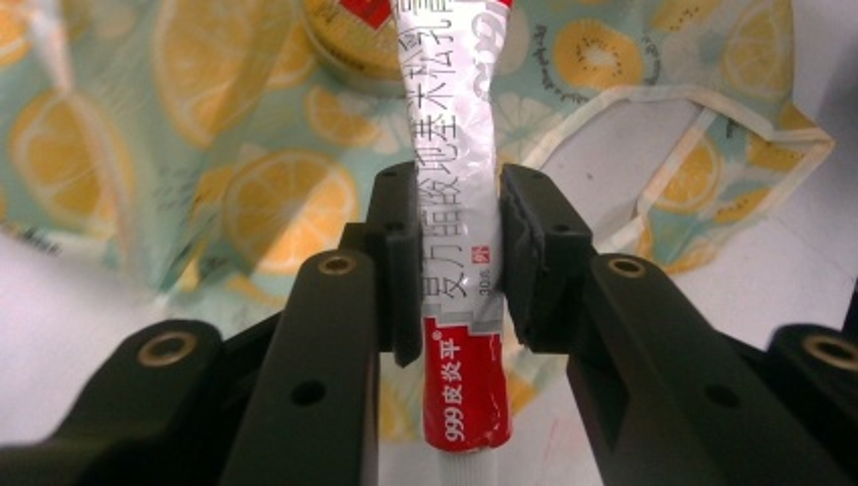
Test: the red label @ (466, 406) width greater than 3 cm? (yes/no)
no

